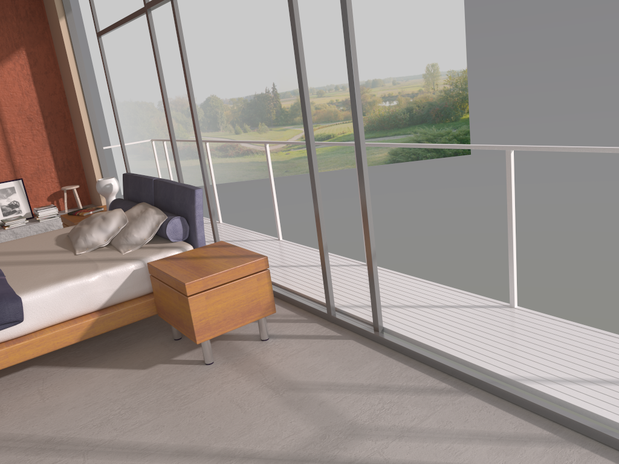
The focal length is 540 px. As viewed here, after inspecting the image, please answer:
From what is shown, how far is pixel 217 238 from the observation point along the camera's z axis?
16.2 ft

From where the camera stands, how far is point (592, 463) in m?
2.11

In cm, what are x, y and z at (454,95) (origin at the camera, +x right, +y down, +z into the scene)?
(620, -584, 2296)

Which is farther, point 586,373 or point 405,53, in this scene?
point 405,53

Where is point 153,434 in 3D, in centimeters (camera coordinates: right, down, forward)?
(-78, 100, 266)

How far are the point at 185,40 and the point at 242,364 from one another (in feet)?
72.9

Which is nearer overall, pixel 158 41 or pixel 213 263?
pixel 213 263

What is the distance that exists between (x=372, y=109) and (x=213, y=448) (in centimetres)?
2198

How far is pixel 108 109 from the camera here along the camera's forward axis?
23936 mm

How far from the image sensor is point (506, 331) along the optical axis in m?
3.06

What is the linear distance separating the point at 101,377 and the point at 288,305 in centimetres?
137

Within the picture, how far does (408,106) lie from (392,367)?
70.4ft

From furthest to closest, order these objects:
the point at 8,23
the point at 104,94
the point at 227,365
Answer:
the point at 104,94 → the point at 8,23 → the point at 227,365

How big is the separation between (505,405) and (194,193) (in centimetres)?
248

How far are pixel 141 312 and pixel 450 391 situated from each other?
6.79 feet

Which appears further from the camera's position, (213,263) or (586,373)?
(213,263)

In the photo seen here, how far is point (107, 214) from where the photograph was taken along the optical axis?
4225mm

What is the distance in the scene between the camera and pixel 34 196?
24.3 feet

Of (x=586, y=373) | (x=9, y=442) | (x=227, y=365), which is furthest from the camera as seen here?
(x=227, y=365)

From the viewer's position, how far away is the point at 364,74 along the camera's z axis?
75.2 ft

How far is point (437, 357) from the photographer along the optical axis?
9.54 feet

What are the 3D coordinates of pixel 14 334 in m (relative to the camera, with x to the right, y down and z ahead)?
(-1.78, 0.62, 3.23)

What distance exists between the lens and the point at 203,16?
22.6m
